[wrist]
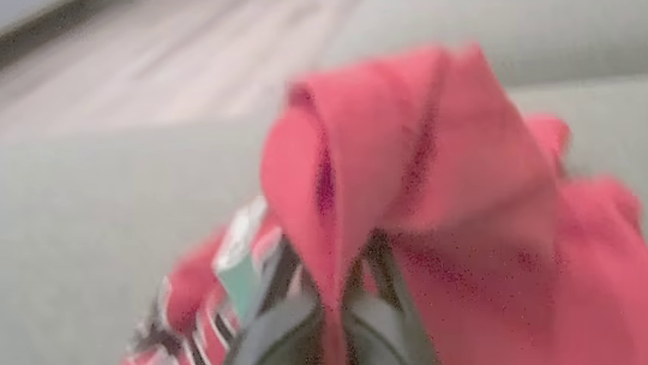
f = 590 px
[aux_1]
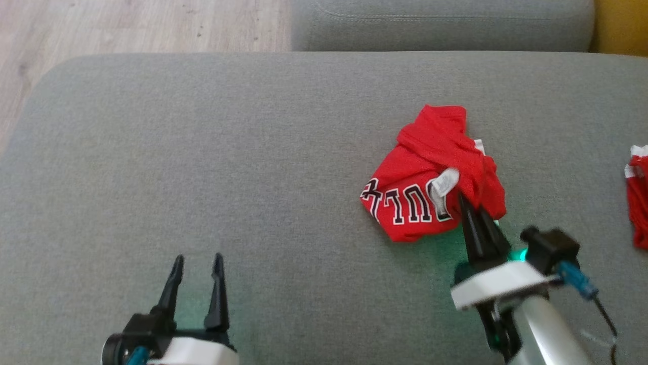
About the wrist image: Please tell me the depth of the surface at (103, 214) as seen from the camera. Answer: 34.2 cm
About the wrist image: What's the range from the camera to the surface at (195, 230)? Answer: 29.9 cm
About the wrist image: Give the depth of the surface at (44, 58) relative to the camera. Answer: 236.7 cm
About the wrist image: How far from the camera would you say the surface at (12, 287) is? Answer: 29.7 cm
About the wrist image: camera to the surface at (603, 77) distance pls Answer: 49.2 cm
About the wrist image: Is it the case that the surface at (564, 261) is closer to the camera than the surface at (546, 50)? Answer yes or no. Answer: yes
